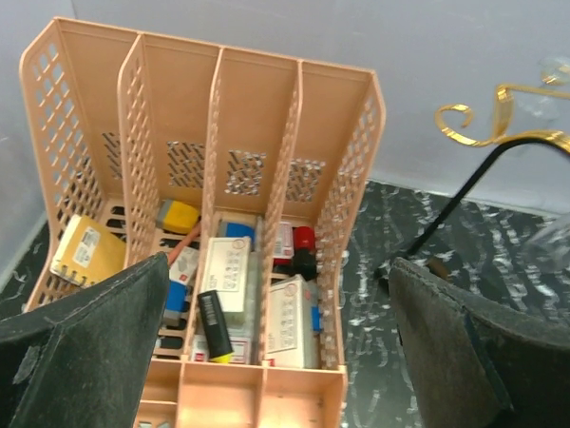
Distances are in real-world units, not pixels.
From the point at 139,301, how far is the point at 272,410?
361 mm

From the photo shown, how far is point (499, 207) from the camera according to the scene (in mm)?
714

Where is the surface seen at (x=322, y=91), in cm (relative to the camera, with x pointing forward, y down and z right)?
(40.9, -13.3, 4.1)

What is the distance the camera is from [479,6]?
1.652 feet

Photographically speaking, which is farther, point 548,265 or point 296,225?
point 548,265

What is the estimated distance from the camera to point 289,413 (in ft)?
1.379

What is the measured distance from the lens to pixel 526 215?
28.10 inches

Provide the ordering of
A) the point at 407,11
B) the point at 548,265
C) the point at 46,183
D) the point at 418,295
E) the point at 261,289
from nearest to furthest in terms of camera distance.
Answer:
the point at 418,295 < the point at 46,183 < the point at 261,289 < the point at 407,11 < the point at 548,265

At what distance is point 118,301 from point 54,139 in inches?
13.62

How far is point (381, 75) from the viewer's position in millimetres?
585

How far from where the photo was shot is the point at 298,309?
1.435 feet

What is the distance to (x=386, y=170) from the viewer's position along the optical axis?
0.711 metres

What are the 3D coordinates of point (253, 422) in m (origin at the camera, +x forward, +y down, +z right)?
(0.388, 0.221, -0.034)

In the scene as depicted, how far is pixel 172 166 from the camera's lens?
1.645ft

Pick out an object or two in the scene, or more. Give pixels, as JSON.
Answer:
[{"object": "peach box", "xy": [271, 179]}]

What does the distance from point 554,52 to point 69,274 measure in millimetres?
704

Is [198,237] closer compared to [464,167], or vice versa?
[198,237]

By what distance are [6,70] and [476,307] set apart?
55.0 cm
